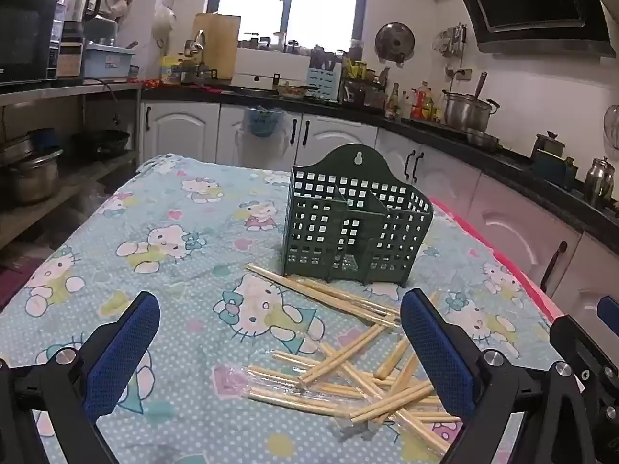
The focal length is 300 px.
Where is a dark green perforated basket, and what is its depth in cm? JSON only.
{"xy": [356, 223], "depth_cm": 35.3}
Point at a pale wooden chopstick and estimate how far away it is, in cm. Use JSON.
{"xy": [343, 355], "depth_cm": 23.5}
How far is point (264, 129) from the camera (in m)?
1.351
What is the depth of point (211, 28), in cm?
163.3
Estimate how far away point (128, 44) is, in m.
1.388
